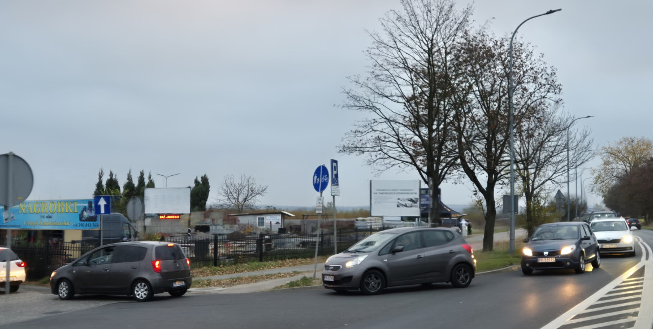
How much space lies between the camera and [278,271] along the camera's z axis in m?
23.1

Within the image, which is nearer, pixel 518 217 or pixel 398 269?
pixel 398 269

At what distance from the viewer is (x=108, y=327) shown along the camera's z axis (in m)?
10.6

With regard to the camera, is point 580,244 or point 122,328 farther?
point 580,244

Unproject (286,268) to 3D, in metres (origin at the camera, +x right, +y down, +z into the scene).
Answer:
(-1.55, 4.09, 24.30)

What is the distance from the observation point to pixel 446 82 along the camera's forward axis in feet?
83.1

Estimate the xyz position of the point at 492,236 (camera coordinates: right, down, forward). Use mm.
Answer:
(8331, 3597, 31168)

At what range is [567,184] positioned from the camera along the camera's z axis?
179ft

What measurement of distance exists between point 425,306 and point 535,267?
7327 mm

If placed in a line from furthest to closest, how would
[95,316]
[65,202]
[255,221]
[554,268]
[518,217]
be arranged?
[255,221]
[518,217]
[65,202]
[554,268]
[95,316]

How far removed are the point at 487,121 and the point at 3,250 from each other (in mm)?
20969

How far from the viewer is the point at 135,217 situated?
21488 mm

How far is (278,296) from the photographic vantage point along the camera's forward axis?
596 inches

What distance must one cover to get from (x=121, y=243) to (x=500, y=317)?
9.96 m

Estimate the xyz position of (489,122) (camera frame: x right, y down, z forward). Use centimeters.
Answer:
(768, -195, 2915)

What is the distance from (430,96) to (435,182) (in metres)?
3.57

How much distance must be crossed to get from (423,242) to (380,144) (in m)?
12.0

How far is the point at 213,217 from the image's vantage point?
229 feet

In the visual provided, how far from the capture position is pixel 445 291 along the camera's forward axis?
14826 millimetres

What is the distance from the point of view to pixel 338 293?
15289 millimetres

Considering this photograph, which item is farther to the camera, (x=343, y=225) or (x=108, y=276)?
(x=343, y=225)

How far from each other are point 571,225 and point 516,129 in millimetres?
11174

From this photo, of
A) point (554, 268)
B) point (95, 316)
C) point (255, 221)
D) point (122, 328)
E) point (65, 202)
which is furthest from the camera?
point (255, 221)
